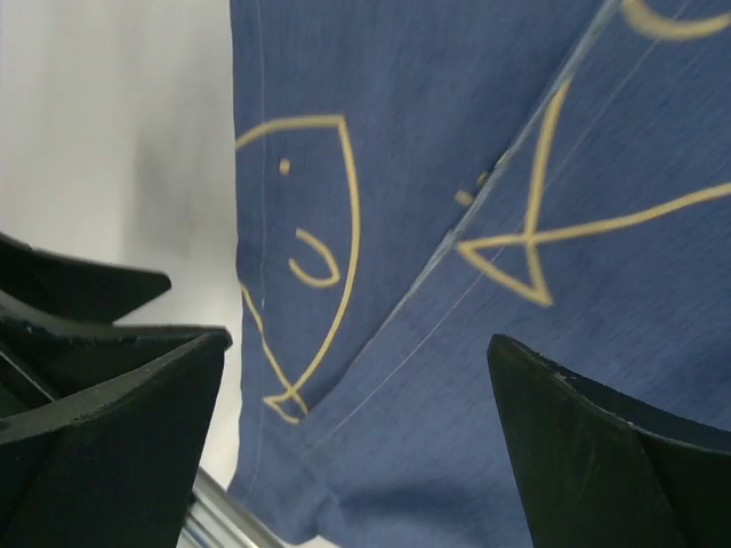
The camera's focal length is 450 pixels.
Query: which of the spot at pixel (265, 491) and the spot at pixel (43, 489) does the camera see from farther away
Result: spot at pixel (265, 491)
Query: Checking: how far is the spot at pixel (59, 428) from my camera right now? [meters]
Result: 0.071
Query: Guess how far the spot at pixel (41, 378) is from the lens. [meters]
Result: 0.175
